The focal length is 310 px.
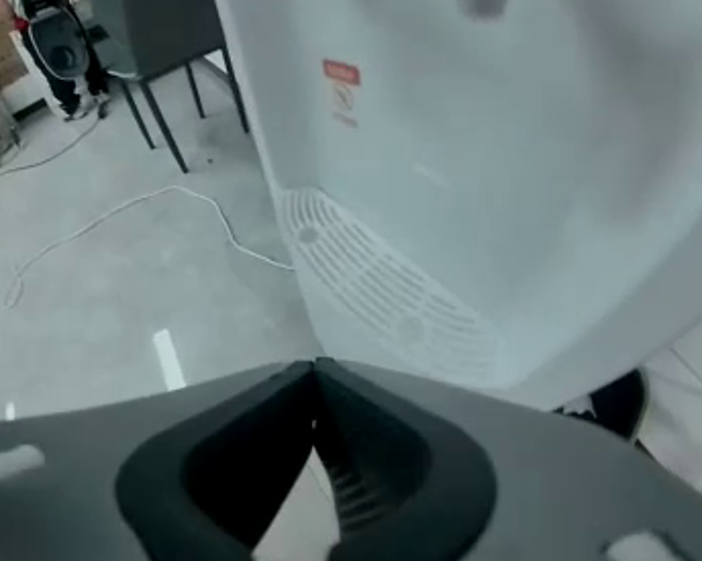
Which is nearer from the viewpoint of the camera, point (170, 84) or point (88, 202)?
point (88, 202)

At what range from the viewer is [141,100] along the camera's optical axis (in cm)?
149.0

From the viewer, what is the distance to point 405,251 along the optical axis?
0.23 m

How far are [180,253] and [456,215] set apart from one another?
857 millimetres

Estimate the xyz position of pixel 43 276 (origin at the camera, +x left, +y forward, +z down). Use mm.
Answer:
(1037, 771, 46)

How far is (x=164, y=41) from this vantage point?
60.7 centimetres

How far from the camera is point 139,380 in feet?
2.05

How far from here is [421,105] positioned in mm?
132

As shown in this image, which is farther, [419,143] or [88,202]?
[88,202]

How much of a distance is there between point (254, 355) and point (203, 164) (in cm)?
81.3

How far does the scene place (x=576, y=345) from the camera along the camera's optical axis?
12.6cm

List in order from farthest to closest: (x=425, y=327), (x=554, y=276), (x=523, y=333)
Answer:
(x=425, y=327), (x=523, y=333), (x=554, y=276)

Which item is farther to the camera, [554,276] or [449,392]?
[554,276]

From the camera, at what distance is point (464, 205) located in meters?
0.15

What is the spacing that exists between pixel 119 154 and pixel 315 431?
5.371 ft

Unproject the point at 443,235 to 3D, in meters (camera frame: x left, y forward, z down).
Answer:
(-0.056, 0.182, -0.025)

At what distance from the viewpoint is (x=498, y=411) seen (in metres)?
0.08

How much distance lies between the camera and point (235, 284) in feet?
2.51

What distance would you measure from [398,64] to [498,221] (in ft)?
0.30

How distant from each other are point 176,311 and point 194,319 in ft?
0.20

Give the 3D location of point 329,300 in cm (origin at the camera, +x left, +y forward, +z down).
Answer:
(1.5, 22.6, 1.5)

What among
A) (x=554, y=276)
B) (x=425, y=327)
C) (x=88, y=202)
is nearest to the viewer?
(x=554, y=276)

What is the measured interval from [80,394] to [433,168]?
0.89m
